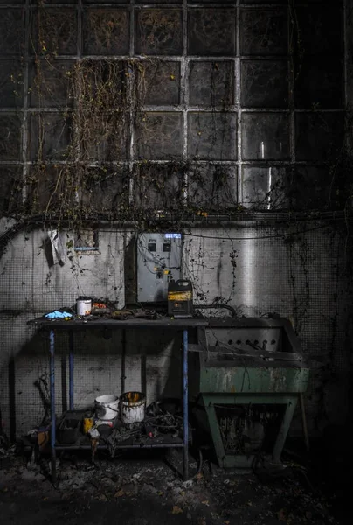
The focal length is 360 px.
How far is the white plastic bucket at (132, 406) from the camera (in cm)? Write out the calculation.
Edge pixels: (132, 391), (132, 424)
Real span ≈ 28.2 cm
Span in the image = 424 - 391 = 33 px
Distance from the camera = focal length * real span / span in the image = 360 * 28.2 / 33 = 307.6 cm
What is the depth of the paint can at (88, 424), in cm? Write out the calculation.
Edge pixels: (88, 412), (87, 434)
Real span ≈ 18.3 cm
Span in the image = sqrt((88 - 87)^2 + (434 - 412)^2) = 22 px
Distance from the camera = focal length * real span / span in the image = 360 * 18.3 / 22 = 299.5 cm
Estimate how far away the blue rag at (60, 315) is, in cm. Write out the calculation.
Edge pixels: (44, 315), (72, 314)
Real span ≈ 23.4 cm
Span in the image = sqrt((72 - 44)^2 + (315 - 314)^2) = 28 px
Distance from the camera = focal length * real span / span in the image = 360 * 23.4 / 28 = 300.9 cm
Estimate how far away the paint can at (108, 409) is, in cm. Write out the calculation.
Edge pixels: (106, 394), (106, 421)
Real span ≈ 23.1 cm
Span in the image = 421 - 394 = 27 px
Distance from the camera = focal length * real span / span in the image = 360 * 23.1 / 27 = 308.0 cm
